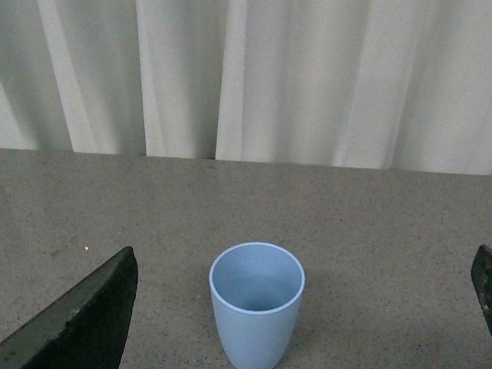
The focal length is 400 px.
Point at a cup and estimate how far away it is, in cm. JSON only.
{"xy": [257, 280], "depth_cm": 38.7}
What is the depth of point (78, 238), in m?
0.53
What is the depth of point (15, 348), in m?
0.07
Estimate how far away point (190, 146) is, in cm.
70.9
